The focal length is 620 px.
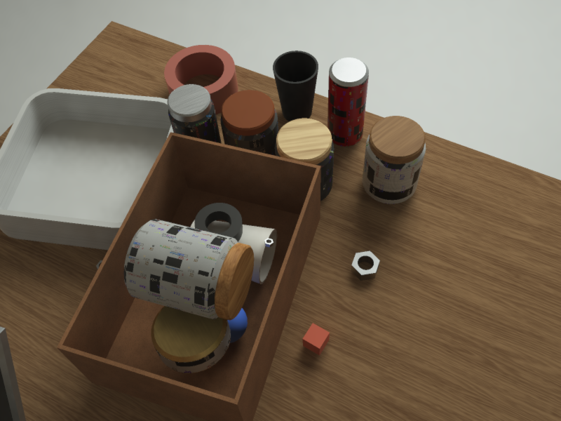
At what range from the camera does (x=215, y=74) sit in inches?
39.67

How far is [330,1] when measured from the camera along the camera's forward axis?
88.70 inches

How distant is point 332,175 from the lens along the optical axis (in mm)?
845

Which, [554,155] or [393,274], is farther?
[554,155]

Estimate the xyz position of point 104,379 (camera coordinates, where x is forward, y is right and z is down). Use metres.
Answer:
(0.706, -0.201, 0.193)

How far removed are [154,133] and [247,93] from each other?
0.609ft

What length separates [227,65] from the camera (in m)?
0.954

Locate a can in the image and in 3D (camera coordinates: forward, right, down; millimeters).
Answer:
[189,339], at (670, -98, 140)

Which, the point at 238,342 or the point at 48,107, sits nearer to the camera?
the point at 238,342

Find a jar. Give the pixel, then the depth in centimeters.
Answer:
(249, 121), 81.3 centimeters

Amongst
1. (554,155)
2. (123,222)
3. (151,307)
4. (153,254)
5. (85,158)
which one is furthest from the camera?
(554,155)

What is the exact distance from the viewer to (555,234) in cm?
82.3

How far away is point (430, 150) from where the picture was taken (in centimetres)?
90.8

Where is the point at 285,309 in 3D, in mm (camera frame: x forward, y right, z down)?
(753, 6, 121)

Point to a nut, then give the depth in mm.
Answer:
(365, 258), 807 mm

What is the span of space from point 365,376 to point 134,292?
0.288 meters

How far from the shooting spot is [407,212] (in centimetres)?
85.2

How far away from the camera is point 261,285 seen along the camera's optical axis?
799 millimetres

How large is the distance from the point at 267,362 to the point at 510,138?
1418 millimetres

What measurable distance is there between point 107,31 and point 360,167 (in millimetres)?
519
